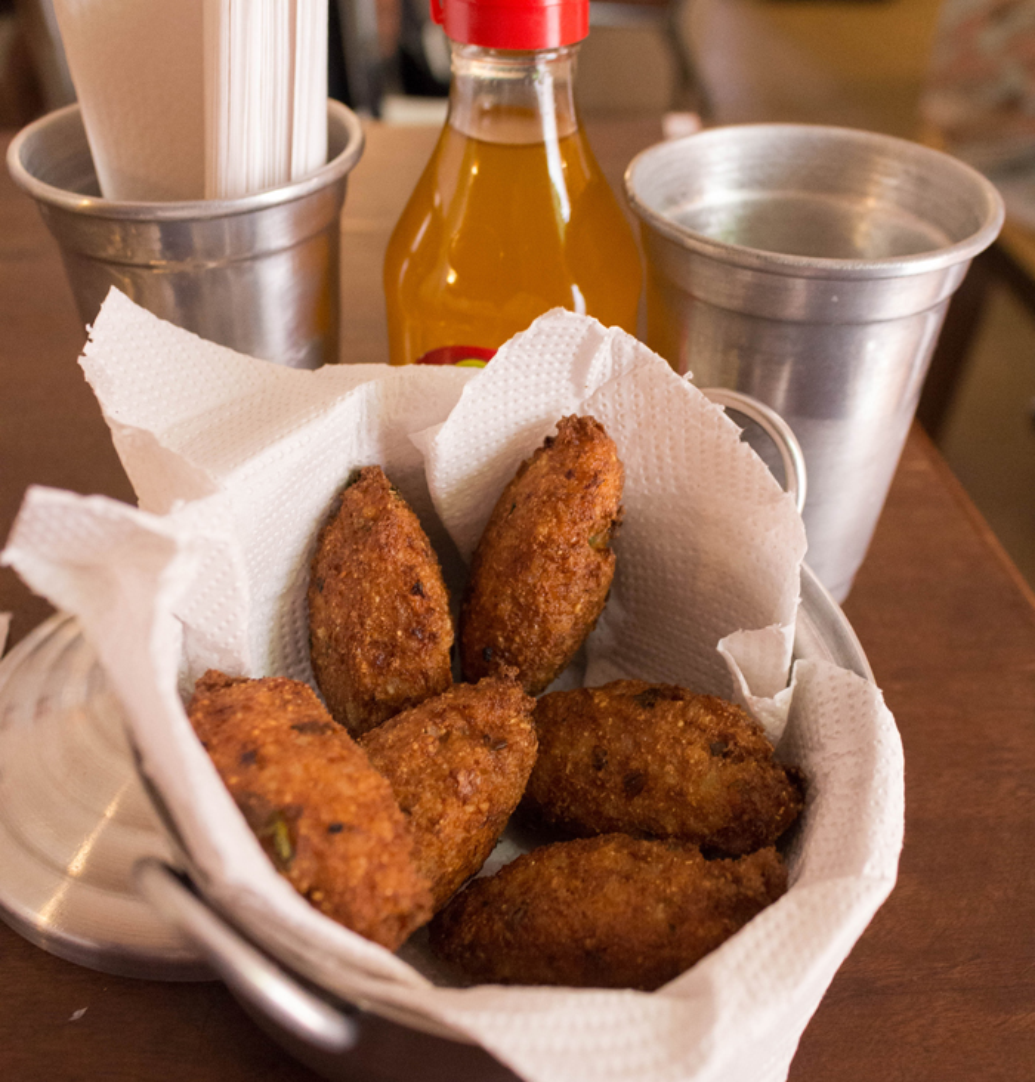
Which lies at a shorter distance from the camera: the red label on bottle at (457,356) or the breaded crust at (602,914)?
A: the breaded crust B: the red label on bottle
A
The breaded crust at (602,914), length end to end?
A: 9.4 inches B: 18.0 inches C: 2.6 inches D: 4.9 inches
C
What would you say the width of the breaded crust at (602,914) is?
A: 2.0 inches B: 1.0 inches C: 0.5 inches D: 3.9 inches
B
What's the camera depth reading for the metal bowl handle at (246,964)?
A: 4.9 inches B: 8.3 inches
B
